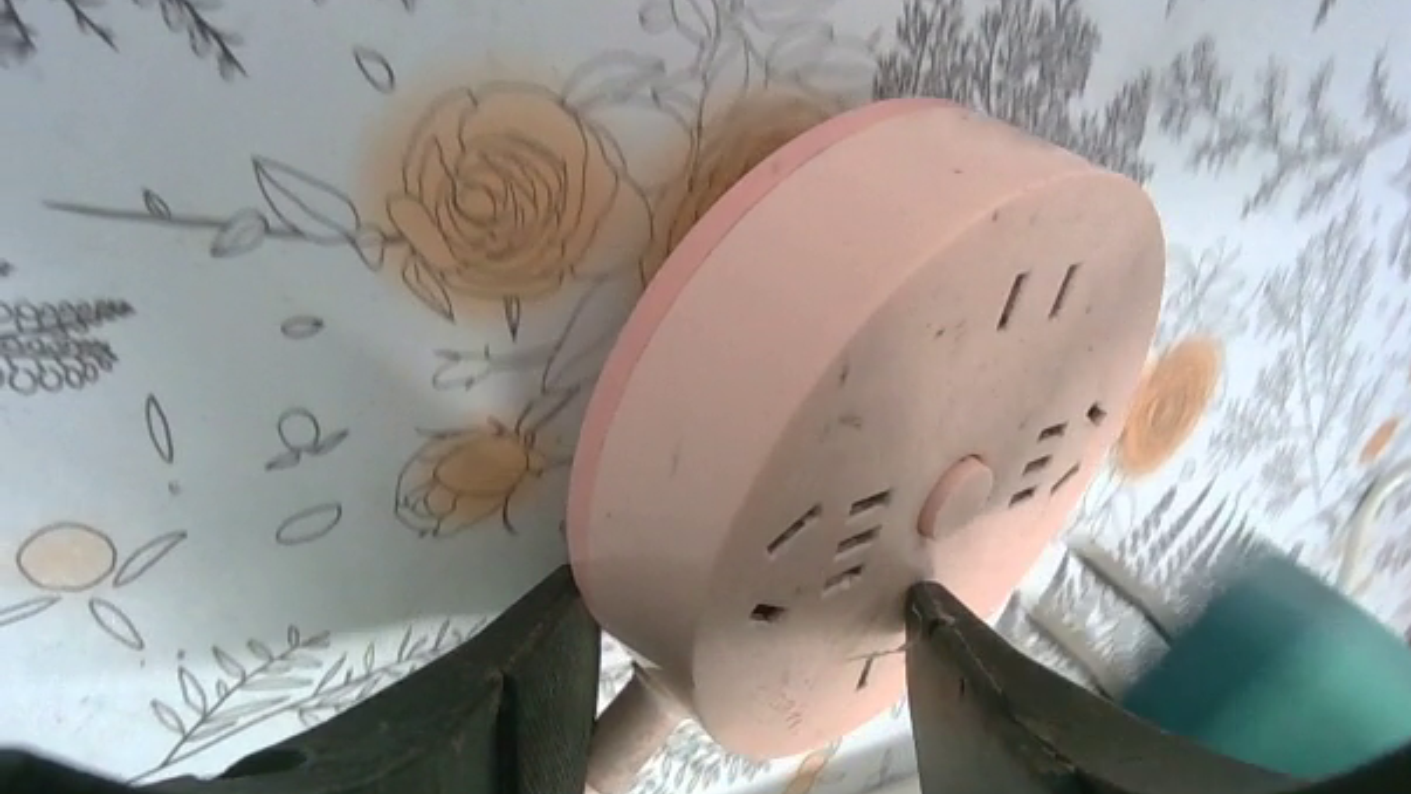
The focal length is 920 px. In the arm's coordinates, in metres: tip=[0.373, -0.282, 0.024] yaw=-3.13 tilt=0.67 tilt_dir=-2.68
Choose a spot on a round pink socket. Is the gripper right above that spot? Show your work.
Round pink socket: at (890, 415)
Going straight down, the gripper lands at: (747, 590)
Error right in the image ≈ 0.004 m
Error up in the image ≈ 0.043 m
Image right, in the arm's axes = (cos(yaw), sin(yaw)) = (cos(-3.13), sin(-3.13)) = (-1.000, -0.012)
Image up, in the arm's axes = (-sin(yaw), cos(yaw)) = (0.012, -1.000)
Move = error right * image right + error up * image up = 0.004 * (-1.000, -0.012) + 0.043 * (0.012, -1.000) = (-0.003, -0.043) m
Target = tip + move = (0.373, -0.282) + (-0.003, -0.043) = (0.370, -0.325) m
Length of the move = sqrt((-0.003)^2 + (-0.043)^2) = 0.043 m
Lined up (within 0.02 m)? 0.043 >= 0.02, so no
